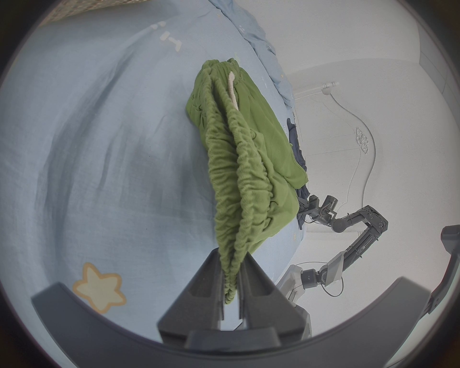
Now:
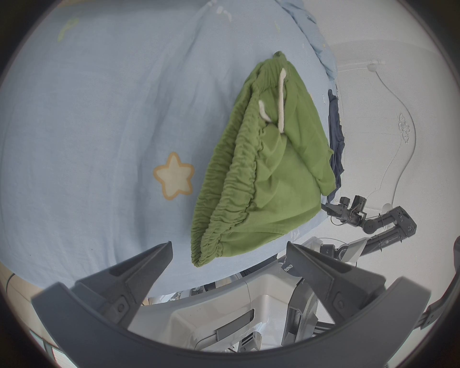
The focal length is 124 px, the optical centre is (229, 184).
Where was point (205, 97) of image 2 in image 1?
[121, 169]
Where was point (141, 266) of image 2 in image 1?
on the gripper
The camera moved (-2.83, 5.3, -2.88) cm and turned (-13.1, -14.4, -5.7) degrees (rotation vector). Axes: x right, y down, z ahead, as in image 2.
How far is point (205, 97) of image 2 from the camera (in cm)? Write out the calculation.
In image 1: (121, 169)
Lens distortion: too large to triangulate
Depth by eye: about 10.5 cm
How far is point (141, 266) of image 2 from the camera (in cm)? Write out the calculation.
In image 1: it moves with the camera, so can't triangulate
Depth by eye: about 5.2 cm
